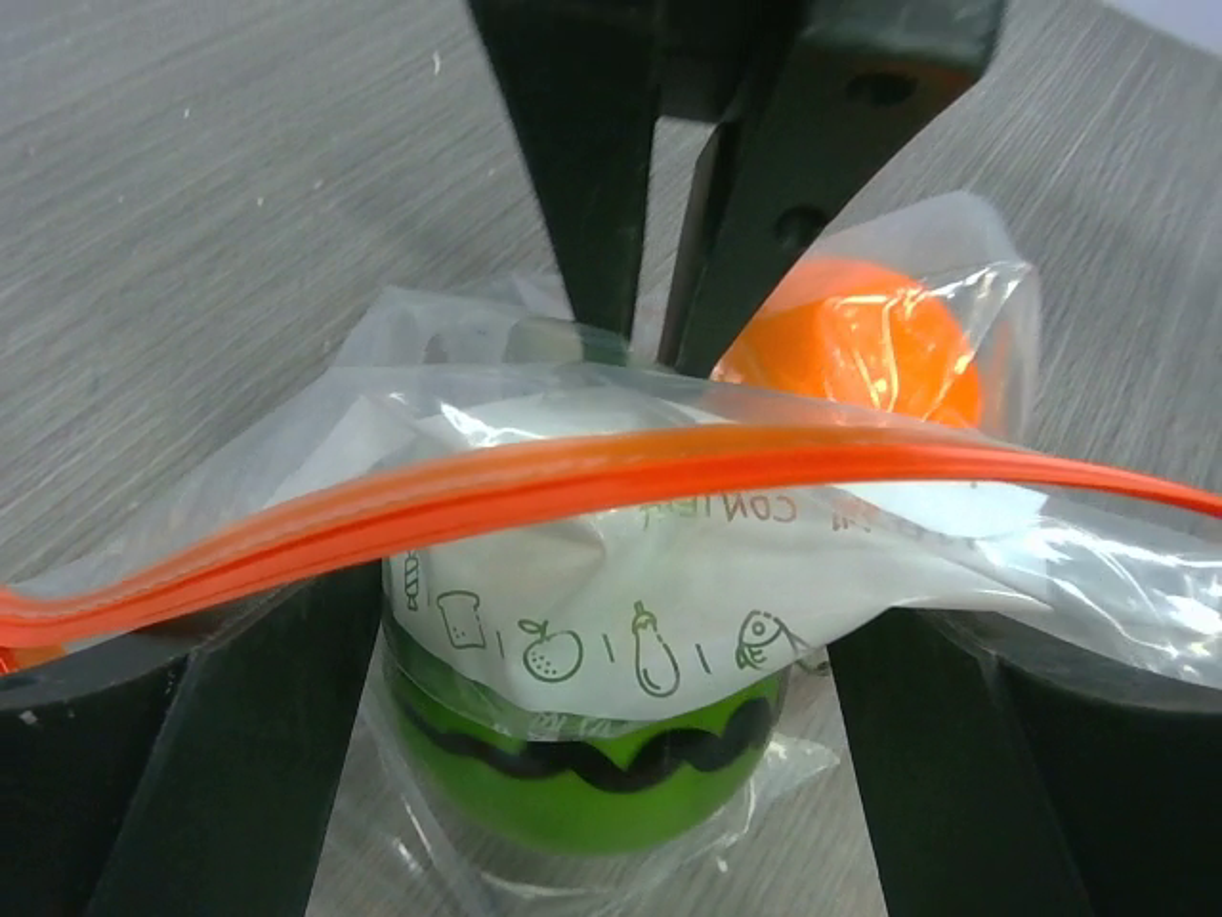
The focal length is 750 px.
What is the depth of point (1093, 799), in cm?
6.5
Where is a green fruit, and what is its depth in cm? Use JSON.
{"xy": [592, 797], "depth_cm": 12.2}
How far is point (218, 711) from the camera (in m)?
0.085
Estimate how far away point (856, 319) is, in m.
0.183
